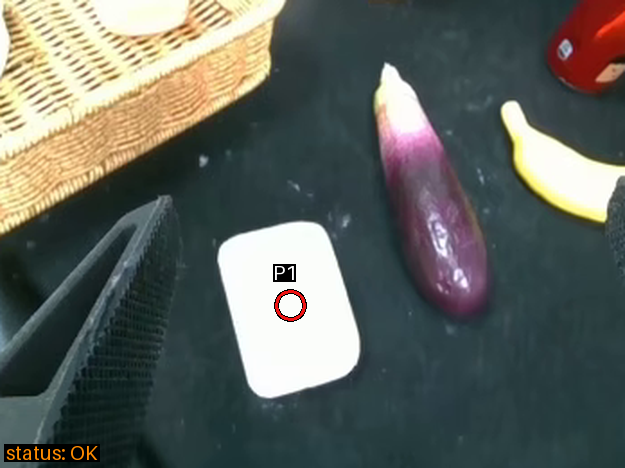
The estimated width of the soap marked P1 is 6.1 cm.
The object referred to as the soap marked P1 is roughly 8.6 cm long.
